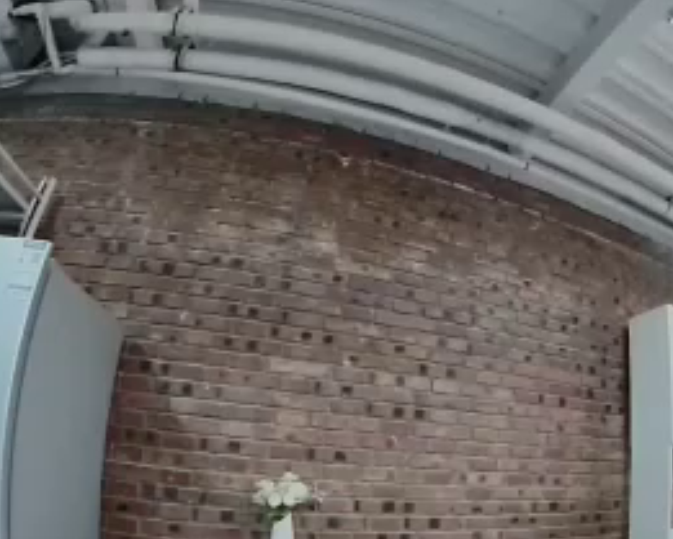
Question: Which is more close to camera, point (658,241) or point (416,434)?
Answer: point (416,434)

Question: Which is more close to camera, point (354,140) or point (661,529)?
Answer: point (661,529)

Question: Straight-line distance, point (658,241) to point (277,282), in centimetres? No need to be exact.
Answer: 219 centimeters

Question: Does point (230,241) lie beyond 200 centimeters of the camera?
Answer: no

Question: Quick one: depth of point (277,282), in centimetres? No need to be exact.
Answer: 156 centimeters

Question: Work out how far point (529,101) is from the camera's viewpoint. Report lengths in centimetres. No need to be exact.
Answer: 151 centimeters

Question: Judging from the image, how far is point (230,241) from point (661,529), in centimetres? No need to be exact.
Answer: 210 centimeters

